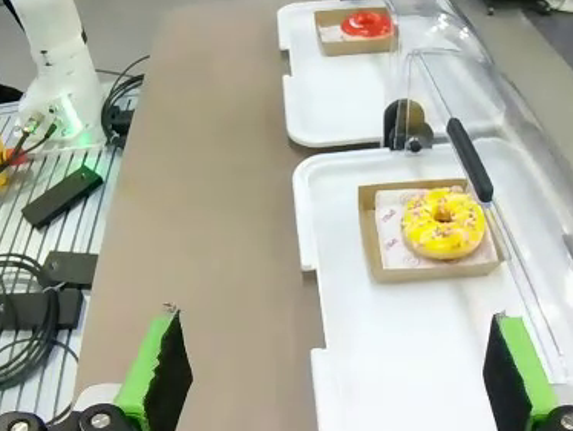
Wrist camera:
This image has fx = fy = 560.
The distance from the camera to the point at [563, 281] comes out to 53.1 centimeters.
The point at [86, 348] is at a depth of 54.9 centimeters.
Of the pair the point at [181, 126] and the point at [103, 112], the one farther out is the point at [103, 112].
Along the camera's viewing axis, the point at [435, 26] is 65.8 centimeters out.
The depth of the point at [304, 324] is 55.2 centimeters.
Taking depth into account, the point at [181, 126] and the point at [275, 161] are 17.8 centimeters apart.
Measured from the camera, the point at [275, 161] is 73.4 centimeters away.
